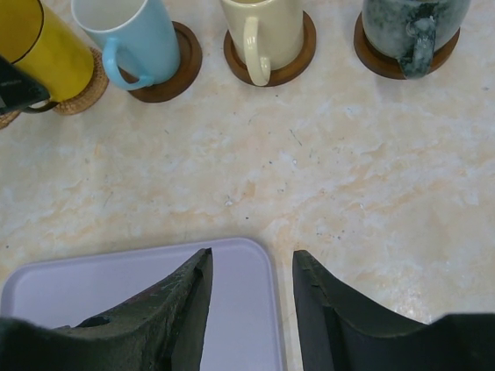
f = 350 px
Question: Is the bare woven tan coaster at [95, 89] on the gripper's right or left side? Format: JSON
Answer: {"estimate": "left"}

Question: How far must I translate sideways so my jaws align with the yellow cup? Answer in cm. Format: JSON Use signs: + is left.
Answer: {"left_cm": 25.8}

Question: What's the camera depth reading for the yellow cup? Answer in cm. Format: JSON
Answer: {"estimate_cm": 37.4}

